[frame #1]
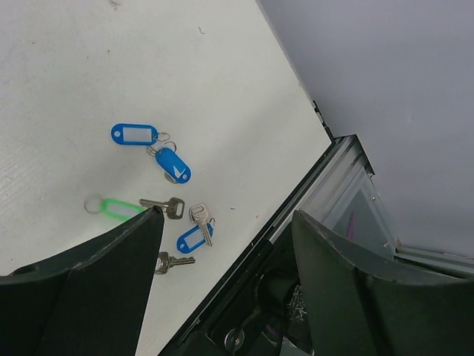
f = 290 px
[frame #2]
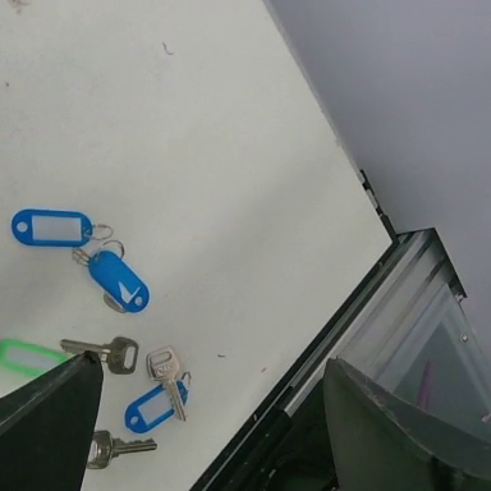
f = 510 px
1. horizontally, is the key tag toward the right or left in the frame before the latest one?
left
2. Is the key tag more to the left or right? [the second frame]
left
